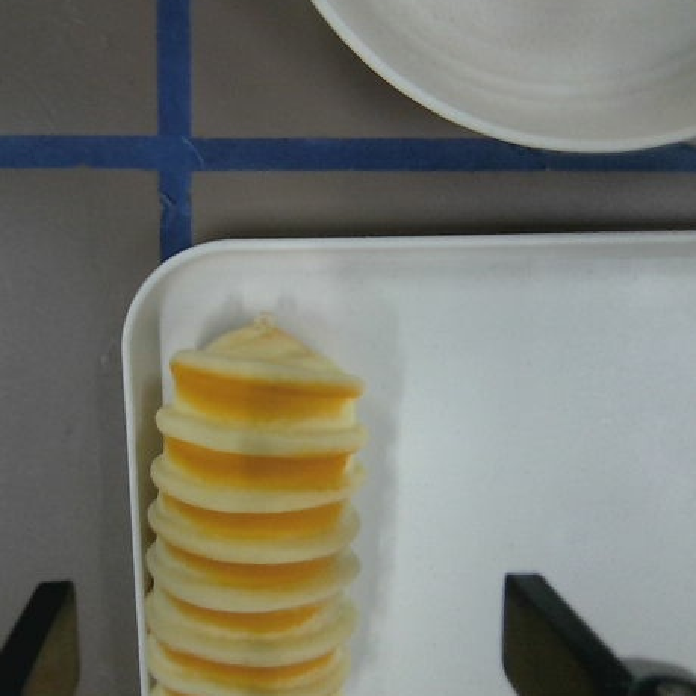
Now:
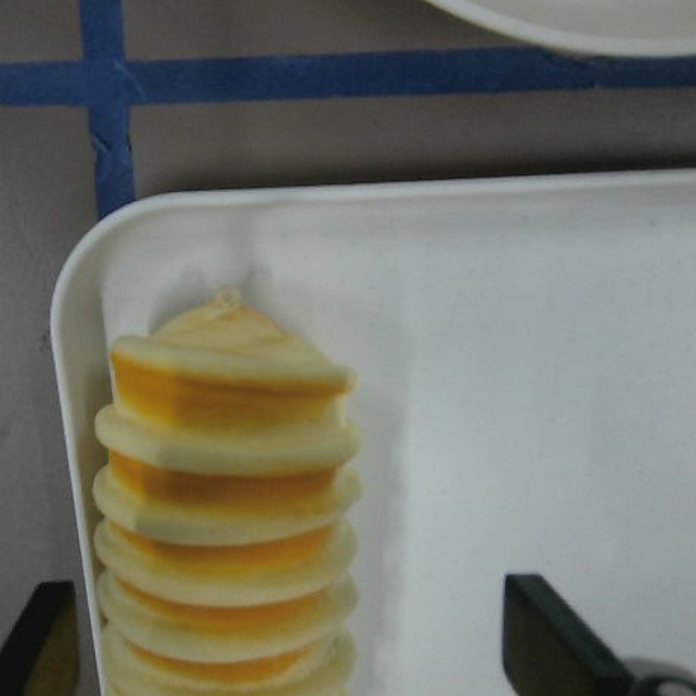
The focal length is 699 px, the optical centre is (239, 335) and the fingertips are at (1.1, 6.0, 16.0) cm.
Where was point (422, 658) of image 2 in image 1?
[409, 628]
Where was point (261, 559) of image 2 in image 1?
[289, 525]
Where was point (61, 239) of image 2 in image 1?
[130, 274]
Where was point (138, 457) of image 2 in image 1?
[196, 442]
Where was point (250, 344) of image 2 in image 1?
[284, 356]
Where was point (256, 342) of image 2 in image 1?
[288, 355]
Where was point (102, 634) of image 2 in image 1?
[146, 599]
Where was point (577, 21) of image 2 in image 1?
[533, 126]
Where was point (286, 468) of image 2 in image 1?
[312, 451]
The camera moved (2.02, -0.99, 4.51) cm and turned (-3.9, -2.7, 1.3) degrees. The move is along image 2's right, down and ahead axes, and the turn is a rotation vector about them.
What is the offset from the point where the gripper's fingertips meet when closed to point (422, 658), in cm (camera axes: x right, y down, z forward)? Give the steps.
In image 1: (409, 628)
Lens distortion: small
Without the rotation = (409, 628) rotated by (3.9, 2.7, -1.3) degrees = (446, 573)
Parallax in y = 573 - 658 = -85 px
Pixels from centre = 573 - 335 = 238 px
Depth = (focal length * move down - pixels from centre * move ahead) / parallax = (699 * (-0.99) - 238 * 4.51) / (-85) = (-692.01 - 1073.38) / (-85) = -1765.39 / (-85) = 20.8 cm
Right of the camera = (x - centre x) * depth / focal length = (422 - 239) * 20.8 / 699 = 5.4 cm
Down from the camera = (y - centre y) * depth / focal length = (658 - 335) * 20.8 / 699 = 9.6 cm
Offset = (right, down, depth) - fingertips = (5.4, 9.6, 20.8) - (1.1, 6.0, 16.0) = (4.3, 3.6, 4.8) cm
Between the fingers? no
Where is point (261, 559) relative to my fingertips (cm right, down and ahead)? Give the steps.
In image 1: (289, 525)
Lens distortion: small
Without the rotation = (289, 525) rotated by (3.9, 2.7, -1.3) degrees = (325, 474)
Parallax in y = 474 - 559 = -85 px
Pixels from centre = 474 - 335 = 139 px
Depth = (focal length * move down - pixels from centre * move ahead) / parallax = (699 * (-0.99) - 139 * 4.51) / (-85) = (-692.01 - 626.89) / (-85) = -1318.9 / (-85) = 15.5 cm
Right of the camera = (x - centre x) * depth / focal length = (261 - 239) * 15.5 / 699 = 0.5 cm
Down from the camera = (y - centre y) * depth / focal length = (559 - 335) * 15.5 / 699 = 5.0 cm
Offset = (right, down, depth) - fingertips = (0.5, 5.0, 15.5) - (1.1, 6.0, 16.0) = (-0.6, -1.0, -0.5) cm
Between the fingers? maybe
